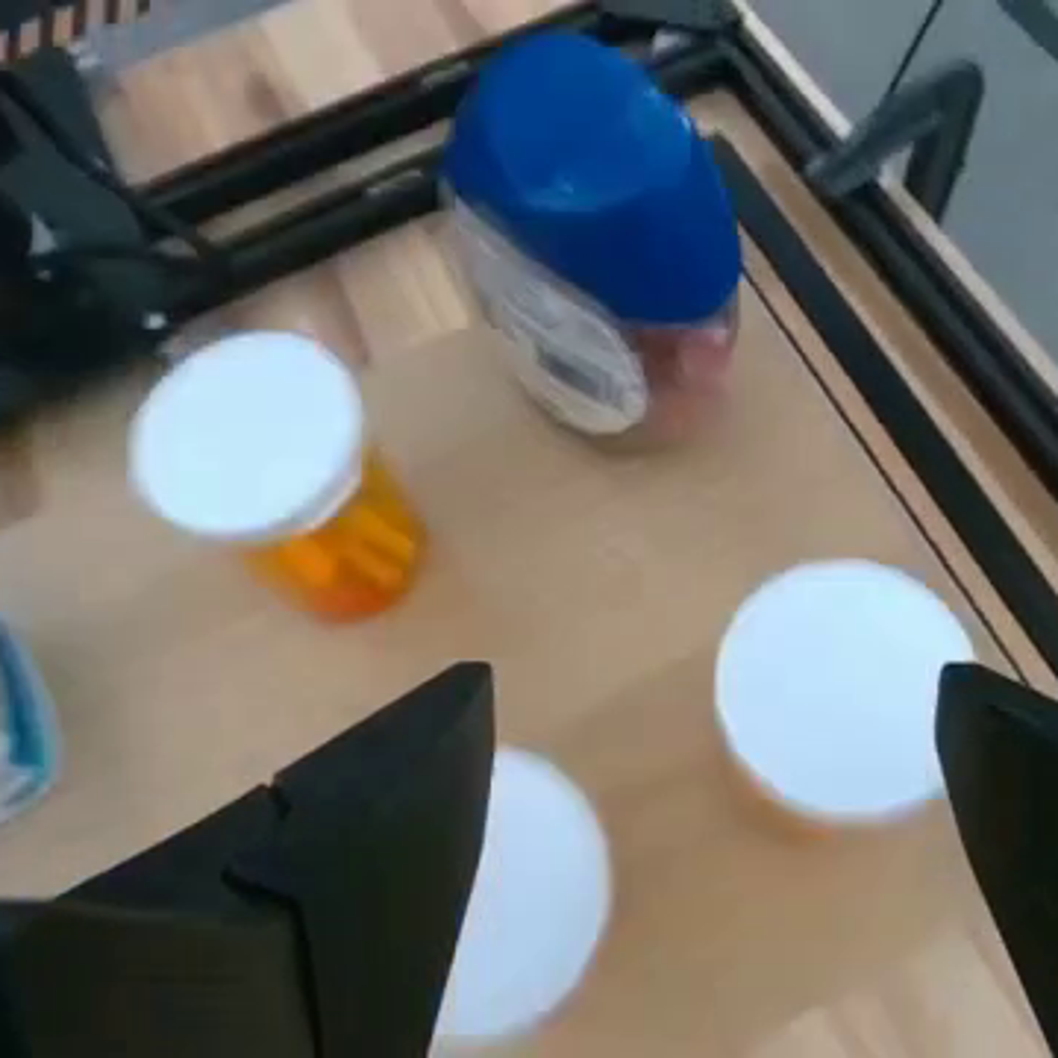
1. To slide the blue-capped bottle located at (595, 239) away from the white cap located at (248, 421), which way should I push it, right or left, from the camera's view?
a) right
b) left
a)
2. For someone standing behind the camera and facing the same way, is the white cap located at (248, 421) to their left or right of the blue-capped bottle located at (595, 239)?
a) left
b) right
a)
